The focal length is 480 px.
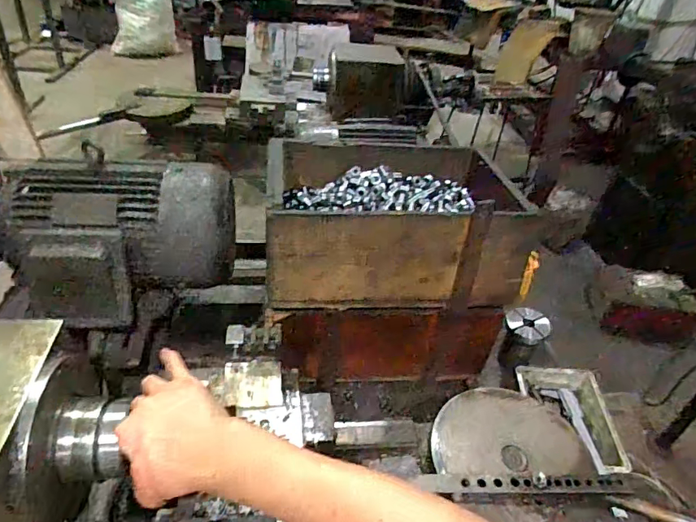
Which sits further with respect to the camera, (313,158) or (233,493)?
(313,158)

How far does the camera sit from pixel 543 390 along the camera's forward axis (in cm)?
78.7

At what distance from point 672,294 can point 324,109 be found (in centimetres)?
161.9

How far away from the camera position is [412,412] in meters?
0.765

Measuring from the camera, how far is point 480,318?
744 millimetres

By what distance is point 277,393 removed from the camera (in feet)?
1.872

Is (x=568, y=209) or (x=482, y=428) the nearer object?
(x=482, y=428)

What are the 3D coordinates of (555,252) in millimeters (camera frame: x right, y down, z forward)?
(1105, -45, 2562)

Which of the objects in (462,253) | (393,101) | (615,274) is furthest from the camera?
(615,274)

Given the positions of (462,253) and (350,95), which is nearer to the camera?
(462,253)

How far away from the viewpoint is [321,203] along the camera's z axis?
0.697 metres

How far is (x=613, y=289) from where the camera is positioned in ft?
7.143

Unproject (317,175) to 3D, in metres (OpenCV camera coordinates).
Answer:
(-0.059, -0.165, 0.929)

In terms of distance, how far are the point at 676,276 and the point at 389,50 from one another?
1.483m

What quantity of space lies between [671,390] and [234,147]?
1629 mm

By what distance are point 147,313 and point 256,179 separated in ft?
1.933

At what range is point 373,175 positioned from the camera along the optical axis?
0.738 meters

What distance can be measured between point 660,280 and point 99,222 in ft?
6.753

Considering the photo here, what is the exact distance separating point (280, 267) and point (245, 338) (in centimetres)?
10.0

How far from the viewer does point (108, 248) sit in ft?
2.069

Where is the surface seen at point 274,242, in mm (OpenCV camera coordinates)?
(-92, -23, 604)

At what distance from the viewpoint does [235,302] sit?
0.935 metres

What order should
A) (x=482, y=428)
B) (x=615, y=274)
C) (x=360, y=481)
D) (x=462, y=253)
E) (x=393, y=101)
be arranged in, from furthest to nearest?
(x=615, y=274)
(x=393, y=101)
(x=462, y=253)
(x=482, y=428)
(x=360, y=481)
